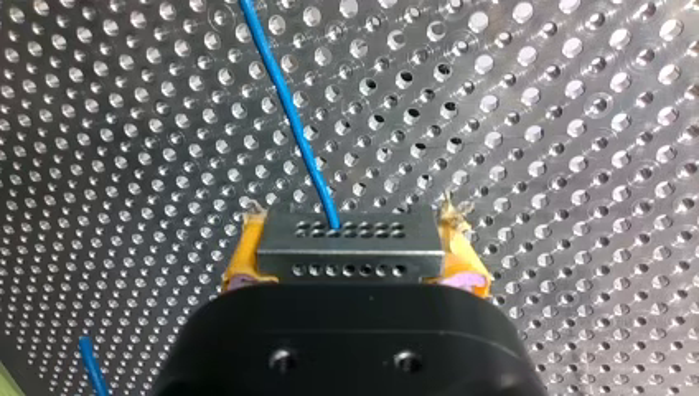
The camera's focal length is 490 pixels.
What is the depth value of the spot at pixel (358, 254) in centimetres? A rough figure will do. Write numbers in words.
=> Eleven centimetres.
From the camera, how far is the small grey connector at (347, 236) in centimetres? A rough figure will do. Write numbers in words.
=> Twelve centimetres.
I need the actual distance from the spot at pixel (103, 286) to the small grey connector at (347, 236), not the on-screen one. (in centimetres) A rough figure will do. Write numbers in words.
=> Thirty-six centimetres.
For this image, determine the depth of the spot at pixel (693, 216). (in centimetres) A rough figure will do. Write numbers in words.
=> Twenty-six centimetres.
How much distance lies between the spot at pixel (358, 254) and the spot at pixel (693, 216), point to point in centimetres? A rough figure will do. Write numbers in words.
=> Twenty-three centimetres.
